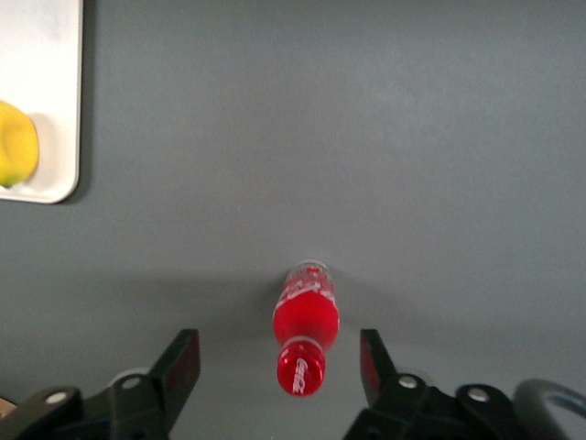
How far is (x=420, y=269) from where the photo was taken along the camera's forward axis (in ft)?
1.219

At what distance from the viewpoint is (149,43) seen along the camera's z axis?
36.8 centimetres

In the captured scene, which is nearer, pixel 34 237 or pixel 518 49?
pixel 518 49

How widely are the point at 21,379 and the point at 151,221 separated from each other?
0.819 ft

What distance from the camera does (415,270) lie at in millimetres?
372

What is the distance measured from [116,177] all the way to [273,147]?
175 millimetres

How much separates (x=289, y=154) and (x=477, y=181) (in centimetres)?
19.5

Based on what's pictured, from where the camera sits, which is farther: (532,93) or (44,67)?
(44,67)

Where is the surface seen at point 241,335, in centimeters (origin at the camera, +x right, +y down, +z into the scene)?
(-6.2, 12.7, 38.9)

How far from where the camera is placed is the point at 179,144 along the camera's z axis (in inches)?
14.77

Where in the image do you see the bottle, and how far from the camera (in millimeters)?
(306, 316), 238 millimeters

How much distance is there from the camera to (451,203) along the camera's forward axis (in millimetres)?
364

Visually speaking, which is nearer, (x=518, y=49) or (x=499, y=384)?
(x=518, y=49)

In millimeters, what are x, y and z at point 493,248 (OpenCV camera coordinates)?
(204, 30, 365)

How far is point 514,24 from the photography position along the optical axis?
34.6 cm

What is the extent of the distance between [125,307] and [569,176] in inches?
19.36

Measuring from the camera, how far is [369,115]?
14.22 inches

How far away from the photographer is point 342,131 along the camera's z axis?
1.194ft
